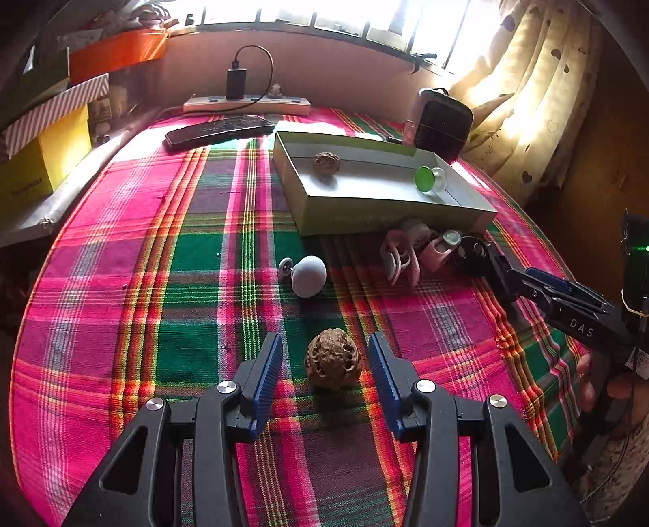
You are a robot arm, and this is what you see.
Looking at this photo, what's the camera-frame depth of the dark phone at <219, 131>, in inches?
11.0 inches

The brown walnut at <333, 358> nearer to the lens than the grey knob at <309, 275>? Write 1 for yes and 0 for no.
1

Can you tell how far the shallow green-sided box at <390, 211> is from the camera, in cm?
18.9 centimetres

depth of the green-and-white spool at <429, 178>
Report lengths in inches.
10.9 inches

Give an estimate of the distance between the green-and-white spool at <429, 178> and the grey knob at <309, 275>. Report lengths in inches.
9.0 inches

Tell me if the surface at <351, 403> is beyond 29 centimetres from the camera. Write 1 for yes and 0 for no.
0

